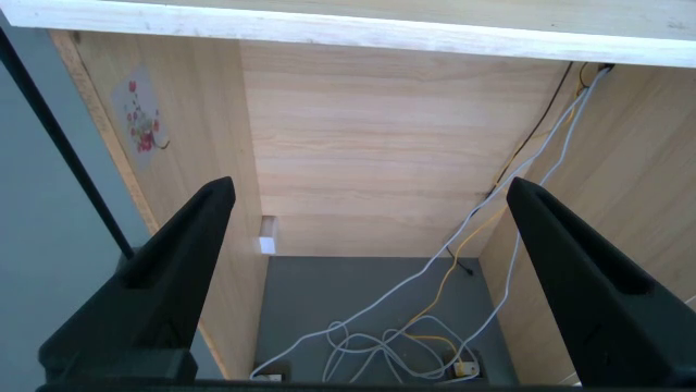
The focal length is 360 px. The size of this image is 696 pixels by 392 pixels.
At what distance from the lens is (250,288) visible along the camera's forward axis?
0.90 metres

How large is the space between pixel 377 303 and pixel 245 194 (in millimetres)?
562

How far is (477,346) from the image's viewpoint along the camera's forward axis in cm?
107.9

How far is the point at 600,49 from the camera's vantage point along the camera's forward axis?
0.702 ft

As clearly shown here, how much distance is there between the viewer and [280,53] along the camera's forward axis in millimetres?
728

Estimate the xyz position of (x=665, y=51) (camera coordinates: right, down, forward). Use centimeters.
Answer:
(18.4, -9.0, 21.6)

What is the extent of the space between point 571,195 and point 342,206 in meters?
0.57

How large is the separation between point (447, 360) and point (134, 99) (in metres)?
1.02

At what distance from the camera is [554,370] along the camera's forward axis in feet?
2.95

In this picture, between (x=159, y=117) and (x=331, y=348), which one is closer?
(x=159, y=117)

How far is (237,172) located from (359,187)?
0.38 meters

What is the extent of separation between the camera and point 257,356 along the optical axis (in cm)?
101.1

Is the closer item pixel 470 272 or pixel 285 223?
pixel 285 223

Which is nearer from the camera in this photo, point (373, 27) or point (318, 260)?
point (373, 27)

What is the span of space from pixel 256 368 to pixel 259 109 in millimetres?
680

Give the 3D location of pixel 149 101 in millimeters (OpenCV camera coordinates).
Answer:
(-179, -92, 325)

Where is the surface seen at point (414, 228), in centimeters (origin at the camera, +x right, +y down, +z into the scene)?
(20.3, 7.1, 114.5)

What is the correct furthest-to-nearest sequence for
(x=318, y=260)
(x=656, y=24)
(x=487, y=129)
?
1. (x=318, y=260)
2. (x=487, y=129)
3. (x=656, y=24)

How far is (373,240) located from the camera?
1.17m

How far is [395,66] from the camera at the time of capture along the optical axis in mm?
767

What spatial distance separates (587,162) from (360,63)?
0.53 meters

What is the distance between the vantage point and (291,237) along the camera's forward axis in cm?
114.2

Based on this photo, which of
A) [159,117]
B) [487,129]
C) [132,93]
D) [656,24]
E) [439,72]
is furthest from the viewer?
[487,129]
